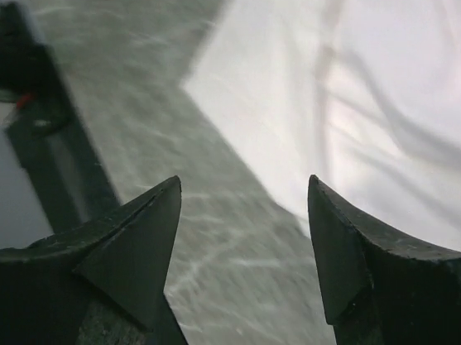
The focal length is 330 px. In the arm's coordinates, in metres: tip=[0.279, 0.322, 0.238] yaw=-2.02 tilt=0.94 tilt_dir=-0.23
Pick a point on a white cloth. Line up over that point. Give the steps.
White cloth: at (353, 67)
Going straight down, the gripper lands at: (307, 168)
Error right in the image ≈ 0.050 m
Error up in the image ≈ 0.108 m
Image right, in the arm's axes = (cos(yaw), sin(yaw)) = (cos(-2.02), sin(-2.02)) = (-0.434, -0.901)
Image up, in the arm's axes = (-sin(yaw), cos(yaw)) = (0.901, -0.434)
Move = error right · image right + error up · image up = 0.050 · (-0.434, -0.901) + 0.108 · (0.901, -0.434) = (0.076, -0.092) m
New position = tip + move = (0.279, 0.322) + (0.076, -0.092) = (0.355, 0.230) m
Distance to move = √(0.076² + (-0.092)²) = 0.119 m
Already lined up (within 0.02 m)? 0.119 ≥ 0.02, so no
